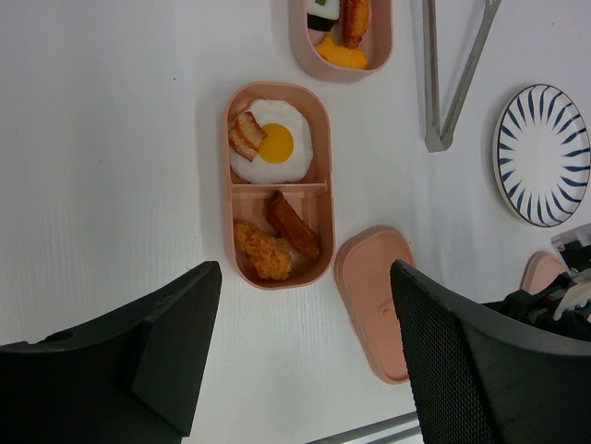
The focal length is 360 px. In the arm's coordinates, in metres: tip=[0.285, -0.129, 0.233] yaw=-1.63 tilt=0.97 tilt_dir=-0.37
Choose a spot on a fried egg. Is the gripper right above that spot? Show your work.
Fried egg: pixel (286, 154)
Going straight down, the gripper lands at: (214, 250)
Gap right in the picture ≈ 0.069 m
Gap up in the picture ≈ 0.094 m
Picture right, in the arm's axes = (cos(yaw), sin(yaw)) = (cos(-1.63), sin(-1.63)) = (-0.059, -0.998)
Picture up, in the arm's axes = (-sin(yaw), cos(yaw)) = (0.998, -0.059)
Move = gap right × picture right + gap up × picture up = 0.069 × (-0.059, -0.998) + 0.094 × (0.998, -0.059) = (0.090, -0.074) m
Goal = tip + move = (0.285, -0.129) + (0.090, -0.074) = (0.375, -0.203) m
Length of the move = √(0.090² + (-0.074)²) = 0.117 m
Lined up (within 0.02 m)? 0.117 ≥ 0.02, so no
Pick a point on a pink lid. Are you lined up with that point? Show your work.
Pink lid: pixel (366, 258)
Going straight down, the gripper lands at: (214, 250)
Gap right in the picture ≈ 0.168 m
Gap up in the picture ≈ -0.013 m
Picture right, in the arm's axes = (cos(yaw), sin(yaw)) = (cos(-1.63), sin(-1.63)) = (-0.059, -0.998)
Picture up, in the arm's axes = (-sin(yaw), cos(yaw)) = (0.998, -0.059)
Move = gap right × picture right + gap up × picture up = 0.168 × (-0.059, -0.998) + (-0.013) × (0.998, -0.059) = (-0.023, -0.167) m
Goal = tip + move = (0.285, -0.129) + (-0.023, -0.167) = (0.262, -0.296) m
Length of the move = √((-0.023)² + (-0.167)²) = 0.169 m
Lined up (within 0.02 m)? 0.169 ≥ 0.02, so no
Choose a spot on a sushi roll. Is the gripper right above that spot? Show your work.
Sushi roll: pixel (323, 13)
Going straight down, the gripper lands at: (214, 250)
Gap right in the picture ≈ 0.101 m
Gap up in the picture ≈ 0.236 m
Picture right, in the arm's axes = (cos(yaw), sin(yaw)) = (cos(-1.63), sin(-1.63)) = (-0.059, -0.998)
Picture up, in the arm's axes = (-sin(yaw), cos(yaw)) = (0.998, -0.059)
Move = gap right × picture right + gap up × picture up = 0.101 × (-0.059, -0.998) + 0.236 × (0.998, -0.059) = (0.230, -0.115) m
Goal = tip + move = (0.285, -0.129) + (0.230, -0.115) = (0.515, -0.244) m
Length of the move = √(0.230² + (-0.115)²) = 0.257 m
Lined up (within 0.02 m)? 0.257 ≥ 0.02, so no
